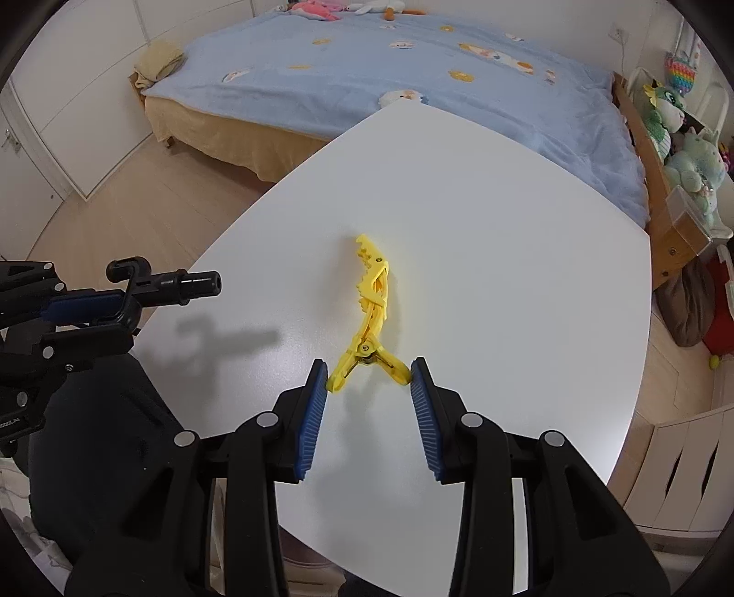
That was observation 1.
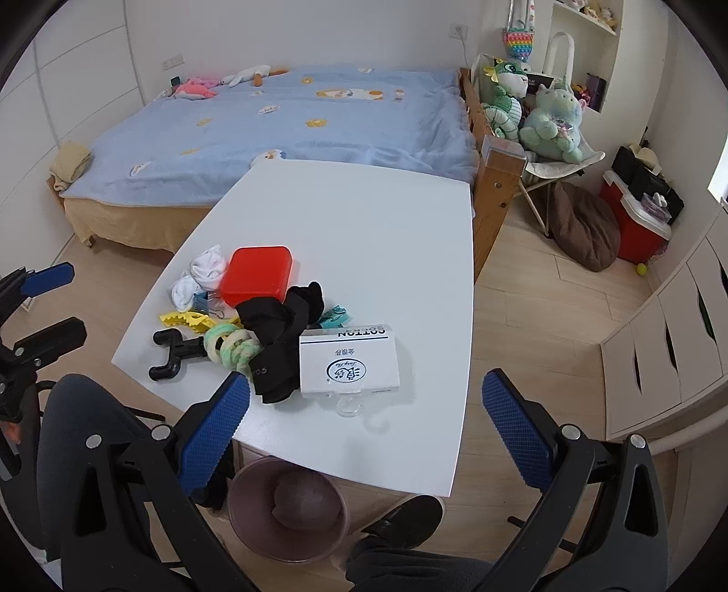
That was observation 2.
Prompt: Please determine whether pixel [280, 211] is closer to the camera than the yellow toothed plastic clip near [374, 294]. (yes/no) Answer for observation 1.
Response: no

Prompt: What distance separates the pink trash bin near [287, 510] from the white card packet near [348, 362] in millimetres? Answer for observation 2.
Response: roughly 534 millimetres

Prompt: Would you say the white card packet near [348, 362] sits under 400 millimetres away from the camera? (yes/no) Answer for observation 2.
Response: yes

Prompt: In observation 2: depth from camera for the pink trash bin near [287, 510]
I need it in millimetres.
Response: roughly 461 millimetres

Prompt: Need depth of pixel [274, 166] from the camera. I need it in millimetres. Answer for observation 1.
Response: roughly 630 millimetres

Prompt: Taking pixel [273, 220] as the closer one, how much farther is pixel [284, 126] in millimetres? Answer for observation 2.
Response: roughly 377 millimetres

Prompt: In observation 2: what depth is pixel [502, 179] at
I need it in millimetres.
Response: roughly 359 millimetres

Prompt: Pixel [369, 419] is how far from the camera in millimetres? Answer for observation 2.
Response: roughly 191 millimetres

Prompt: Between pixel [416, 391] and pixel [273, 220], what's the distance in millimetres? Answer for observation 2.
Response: roughly 250 millimetres

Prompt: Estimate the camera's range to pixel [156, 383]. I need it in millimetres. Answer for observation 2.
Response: roughly 198 millimetres

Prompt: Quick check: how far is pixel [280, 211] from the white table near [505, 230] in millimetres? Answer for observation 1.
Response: roughly 172 millimetres

